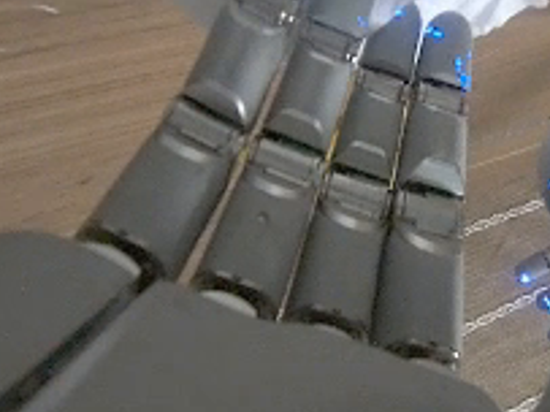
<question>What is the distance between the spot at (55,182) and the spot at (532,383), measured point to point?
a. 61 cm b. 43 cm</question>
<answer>a. 61 cm</answer>
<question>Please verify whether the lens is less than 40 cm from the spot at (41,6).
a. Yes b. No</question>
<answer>a. Yes</answer>
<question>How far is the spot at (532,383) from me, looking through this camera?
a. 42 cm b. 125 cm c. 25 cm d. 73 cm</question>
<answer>d. 73 cm</answer>
